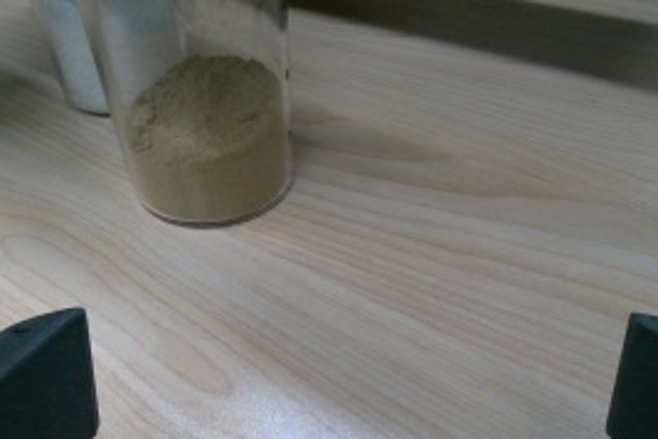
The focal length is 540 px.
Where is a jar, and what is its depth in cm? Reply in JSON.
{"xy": [188, 48], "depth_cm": 12.1}
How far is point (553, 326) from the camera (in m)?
0.13
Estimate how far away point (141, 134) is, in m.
0.14
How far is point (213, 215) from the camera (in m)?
0.15
